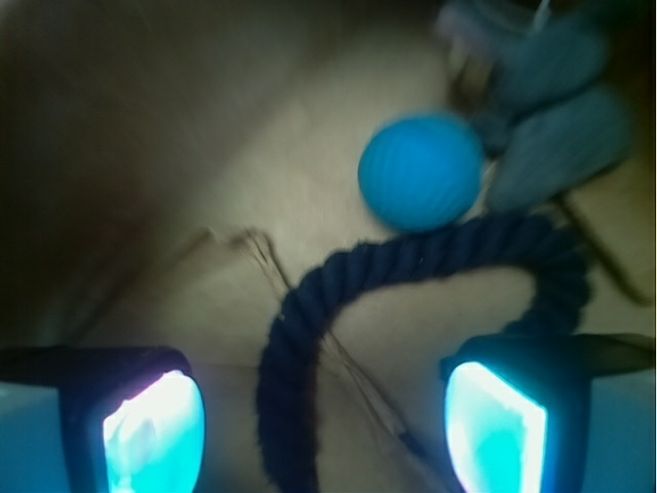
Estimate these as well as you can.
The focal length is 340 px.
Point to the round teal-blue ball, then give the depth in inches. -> <421, 169>, 4.1 inches
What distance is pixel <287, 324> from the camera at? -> 4.6 inches
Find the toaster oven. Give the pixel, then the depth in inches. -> I don't see any toaster oven in this image.
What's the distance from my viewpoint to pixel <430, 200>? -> 4.1 inches
